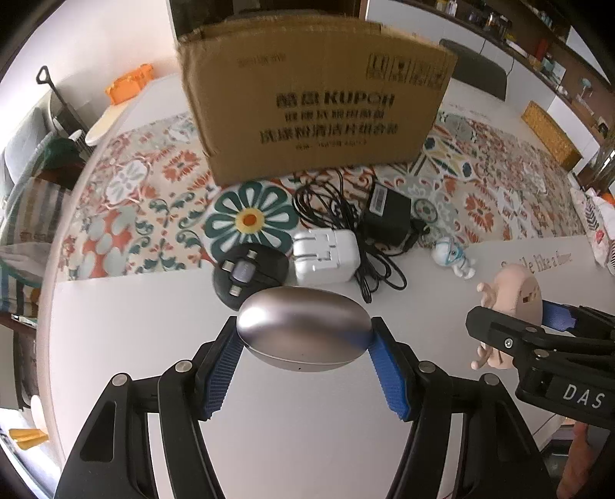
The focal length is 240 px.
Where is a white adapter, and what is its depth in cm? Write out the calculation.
Location: (325, 255)
Edge pixels: (294, 259), (358, 252)
Apparent size = sqrt((358 - 294)^2 + (259 - 252)^2) = 64 px
Real size: about 4.3 cm
Distance from the camera = focal length * real size / apparent size = 240 * 4.3 / 64 = 16.1 cm
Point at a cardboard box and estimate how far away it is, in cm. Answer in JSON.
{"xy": [285, 94], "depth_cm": 14.5}
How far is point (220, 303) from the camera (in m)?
0.182
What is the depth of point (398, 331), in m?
0.176
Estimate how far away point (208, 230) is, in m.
0.209
